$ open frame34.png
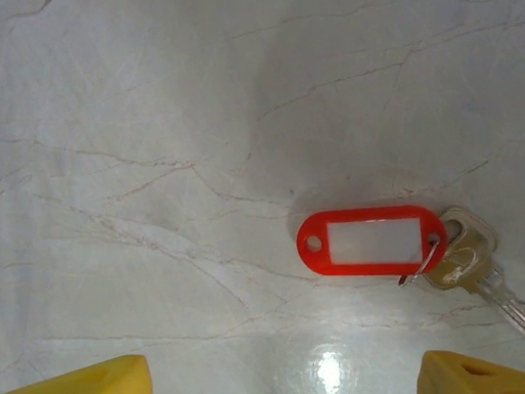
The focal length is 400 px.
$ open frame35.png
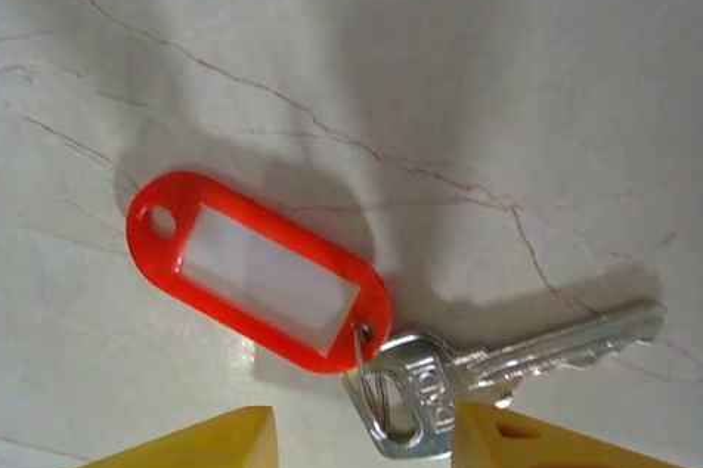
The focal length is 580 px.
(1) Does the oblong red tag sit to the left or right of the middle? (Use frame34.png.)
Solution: right
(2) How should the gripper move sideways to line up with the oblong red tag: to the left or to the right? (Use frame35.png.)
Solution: left
